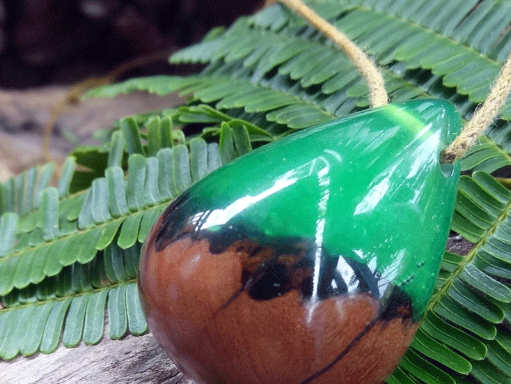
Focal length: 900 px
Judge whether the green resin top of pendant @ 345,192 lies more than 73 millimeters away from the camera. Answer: yes
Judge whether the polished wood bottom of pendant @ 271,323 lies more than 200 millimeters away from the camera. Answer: no
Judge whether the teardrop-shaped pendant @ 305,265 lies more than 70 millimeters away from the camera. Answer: yes
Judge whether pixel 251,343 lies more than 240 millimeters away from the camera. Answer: no
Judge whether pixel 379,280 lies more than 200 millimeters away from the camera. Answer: no
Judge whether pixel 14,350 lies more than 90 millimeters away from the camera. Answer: yes
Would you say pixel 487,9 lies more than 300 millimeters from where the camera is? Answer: no
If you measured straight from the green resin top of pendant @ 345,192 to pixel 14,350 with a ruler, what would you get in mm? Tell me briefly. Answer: Around 61 millimeters.
